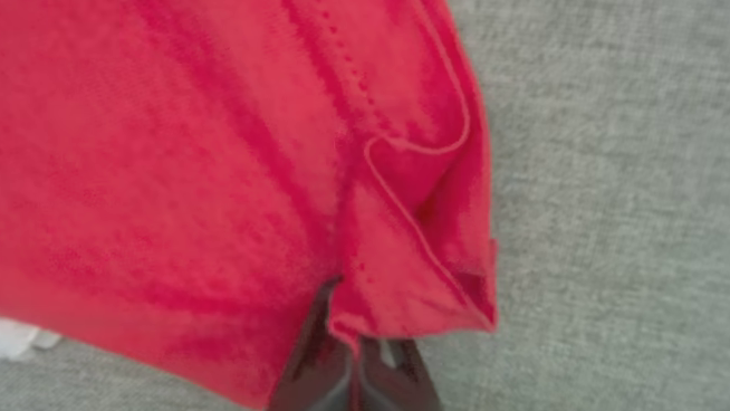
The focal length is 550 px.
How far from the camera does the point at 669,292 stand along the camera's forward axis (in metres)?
0.083

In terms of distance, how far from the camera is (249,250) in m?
0.086

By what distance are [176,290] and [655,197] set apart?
7.5 centimetres

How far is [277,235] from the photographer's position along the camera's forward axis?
0.277 feet

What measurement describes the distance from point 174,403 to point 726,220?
0.313ft

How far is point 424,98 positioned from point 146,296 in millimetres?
55

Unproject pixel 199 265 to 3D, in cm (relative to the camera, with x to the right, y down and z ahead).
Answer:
(-2.7, 1.0, 8.7)

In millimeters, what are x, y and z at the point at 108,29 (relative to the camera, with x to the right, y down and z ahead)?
(-36, -25, 77)

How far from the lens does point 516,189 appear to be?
0.270 feet

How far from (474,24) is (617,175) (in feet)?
0.097

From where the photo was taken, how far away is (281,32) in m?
0.075

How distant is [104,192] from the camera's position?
8.5 centimetres

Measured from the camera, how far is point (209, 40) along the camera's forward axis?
76mm

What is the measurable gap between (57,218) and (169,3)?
39mm

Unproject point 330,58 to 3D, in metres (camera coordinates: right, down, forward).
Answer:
(-0.005, -0.020, 0.075)

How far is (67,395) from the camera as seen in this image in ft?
0.332

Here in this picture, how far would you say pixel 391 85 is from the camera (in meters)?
0.075
